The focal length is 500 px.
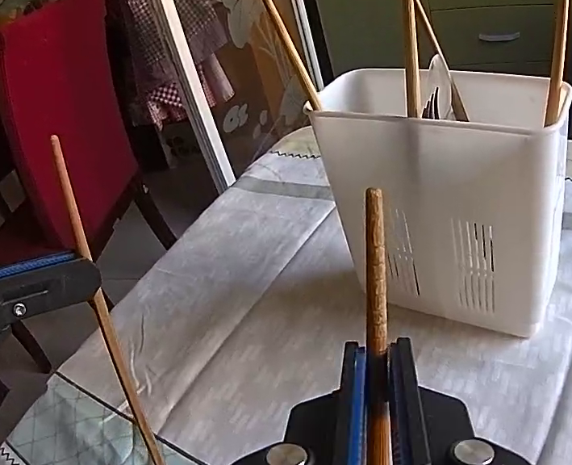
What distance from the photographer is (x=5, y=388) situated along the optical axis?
57.32 inches

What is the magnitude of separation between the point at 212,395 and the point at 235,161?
2.974ft

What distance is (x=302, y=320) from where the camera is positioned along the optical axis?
371mm

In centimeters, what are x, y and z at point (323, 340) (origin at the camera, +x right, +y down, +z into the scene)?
(2.6, 7.7, 35.0)

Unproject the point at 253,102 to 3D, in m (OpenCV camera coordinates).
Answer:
(-0.092, -0.346, 1.299)

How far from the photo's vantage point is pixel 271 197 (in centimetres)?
52.2

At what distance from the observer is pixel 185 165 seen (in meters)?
2.32

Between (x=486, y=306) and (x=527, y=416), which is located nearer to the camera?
(x=527, y=416)

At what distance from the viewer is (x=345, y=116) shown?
0.850ft

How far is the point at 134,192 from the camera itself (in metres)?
1.43

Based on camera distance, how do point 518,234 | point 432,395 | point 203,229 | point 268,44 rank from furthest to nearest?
1. point 268,44
2. point 203,229
3. point 518,234
4. point 432,395

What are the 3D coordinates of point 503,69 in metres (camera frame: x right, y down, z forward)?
(0.772, -0.605, 1.618)

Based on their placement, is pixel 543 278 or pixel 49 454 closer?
pixel 543 278

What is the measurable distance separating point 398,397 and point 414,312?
0.850ft

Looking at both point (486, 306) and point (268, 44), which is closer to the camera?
point (486, 306)

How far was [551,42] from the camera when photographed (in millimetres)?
1482

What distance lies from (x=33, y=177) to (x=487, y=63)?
1.51 m

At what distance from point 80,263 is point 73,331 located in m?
1.60

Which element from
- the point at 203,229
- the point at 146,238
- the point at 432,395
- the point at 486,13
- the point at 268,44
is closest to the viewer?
the point at 432,395

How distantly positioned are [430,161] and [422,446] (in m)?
0.19

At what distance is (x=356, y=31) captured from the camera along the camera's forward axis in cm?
170.5

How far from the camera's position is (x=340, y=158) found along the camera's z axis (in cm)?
28.5

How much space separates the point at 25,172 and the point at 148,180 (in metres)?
1.39
